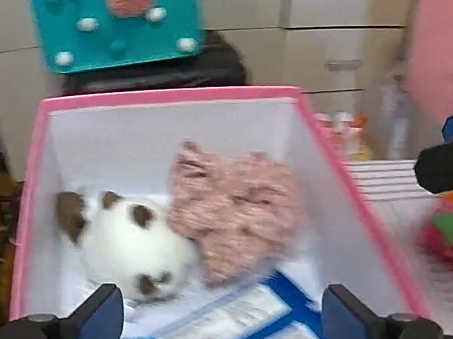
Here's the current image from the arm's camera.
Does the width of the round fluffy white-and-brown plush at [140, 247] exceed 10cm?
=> nope
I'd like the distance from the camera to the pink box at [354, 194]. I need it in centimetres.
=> 30.2cm from the camera.
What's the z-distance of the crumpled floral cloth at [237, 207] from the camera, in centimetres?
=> Close to 34.4cm.
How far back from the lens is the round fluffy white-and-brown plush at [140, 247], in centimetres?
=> Depth: 31.2cm.
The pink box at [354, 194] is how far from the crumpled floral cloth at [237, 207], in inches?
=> About 3.3in apart.
